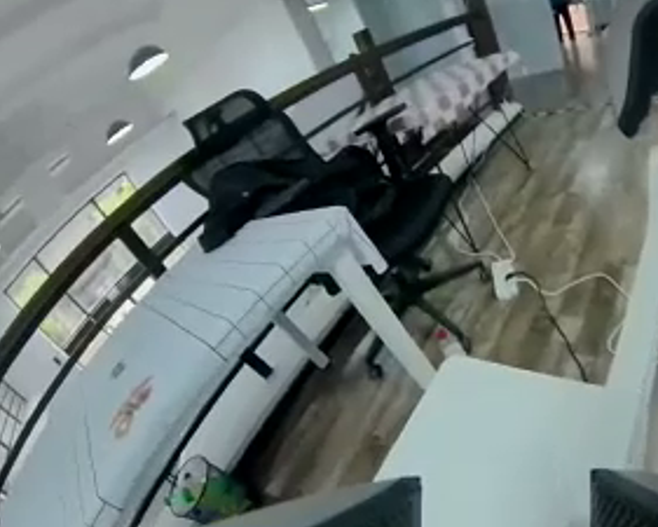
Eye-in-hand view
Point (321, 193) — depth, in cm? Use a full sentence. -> Point (321, 193) lies at roughly 129.0 centimetres from the camera.
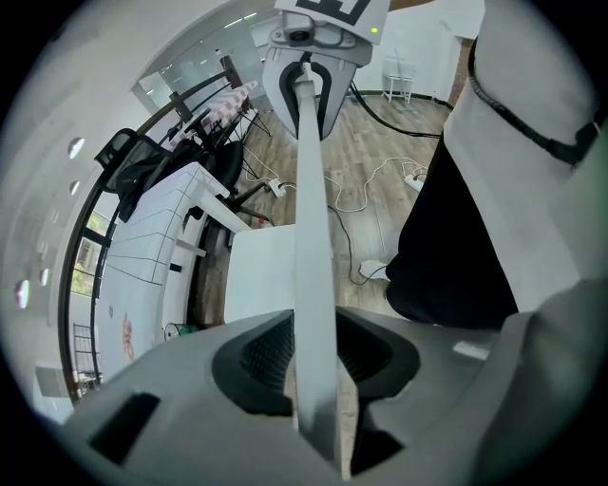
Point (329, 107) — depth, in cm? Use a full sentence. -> Point (329, 107) lies at roughly 13.5 centimetres from the camera.
